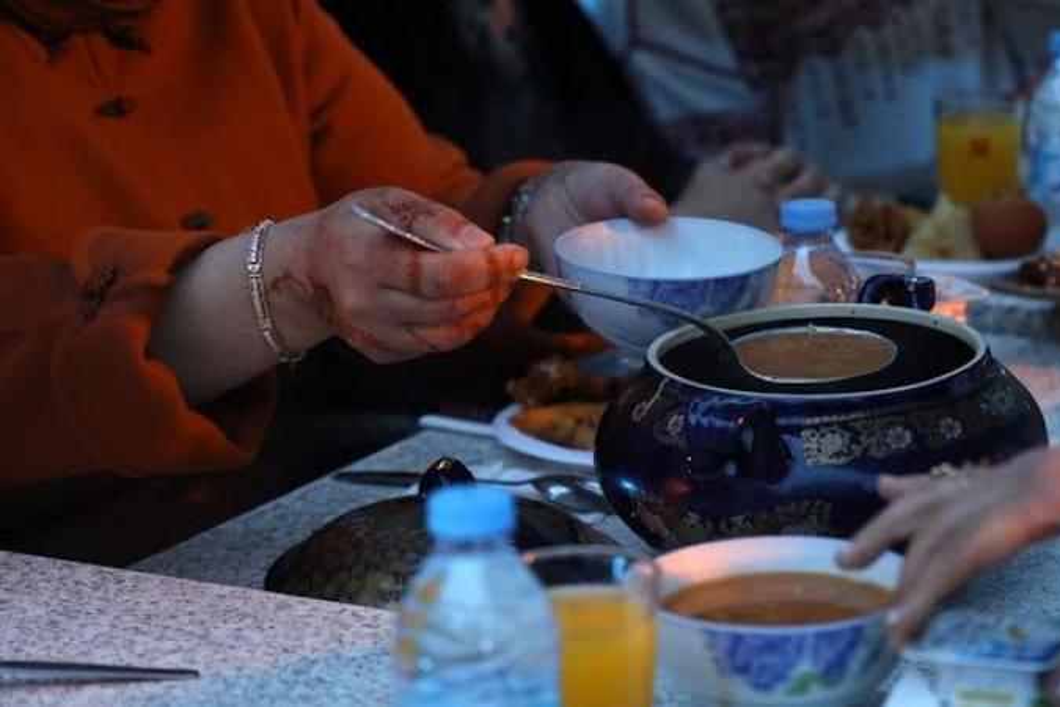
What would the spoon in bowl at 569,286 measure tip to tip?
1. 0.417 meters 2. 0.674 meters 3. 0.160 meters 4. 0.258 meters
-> 4. 0.258 meters
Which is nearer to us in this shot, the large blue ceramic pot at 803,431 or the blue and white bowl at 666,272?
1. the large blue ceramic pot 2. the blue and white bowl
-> 1. the large blue ceramic pot
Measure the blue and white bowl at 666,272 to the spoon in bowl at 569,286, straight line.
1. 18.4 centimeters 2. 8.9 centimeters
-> 1. 18.4 centimeters
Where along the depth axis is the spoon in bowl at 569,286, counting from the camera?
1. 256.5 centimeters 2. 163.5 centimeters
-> 2. 163.5 centimeters
